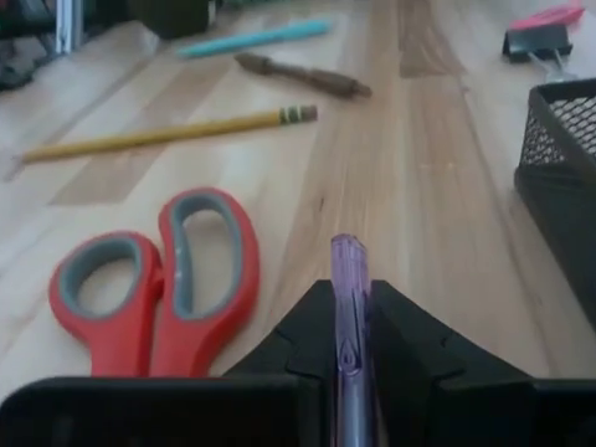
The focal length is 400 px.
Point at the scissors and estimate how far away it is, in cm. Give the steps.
Position in the image: (190, 337)
Opposite edges: (81, 340), (257, 251)
Size in pixels = sqrt((257 - 81)^2 + (340 - 251)^2) = 197 px
Physical size ≈ 5.5 cm
Distance = focal length * physical size / size in pixels = 400 * 5.5 / 197 = 11.2 cm
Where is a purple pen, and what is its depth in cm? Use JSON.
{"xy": [350, 265], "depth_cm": 10.4}
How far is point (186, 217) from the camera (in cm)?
15.1
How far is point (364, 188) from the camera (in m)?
0.153
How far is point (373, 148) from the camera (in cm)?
17.2
